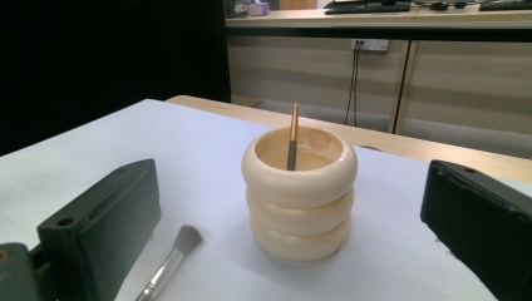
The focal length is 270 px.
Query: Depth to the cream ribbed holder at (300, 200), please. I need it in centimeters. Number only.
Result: 21.1
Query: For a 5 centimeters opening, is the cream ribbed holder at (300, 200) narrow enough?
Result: no
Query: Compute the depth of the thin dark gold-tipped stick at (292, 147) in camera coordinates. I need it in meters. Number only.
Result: 0.260
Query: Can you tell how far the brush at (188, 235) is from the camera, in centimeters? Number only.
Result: 27.2
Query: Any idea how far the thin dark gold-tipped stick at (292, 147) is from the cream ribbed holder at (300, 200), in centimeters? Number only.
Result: 6.4
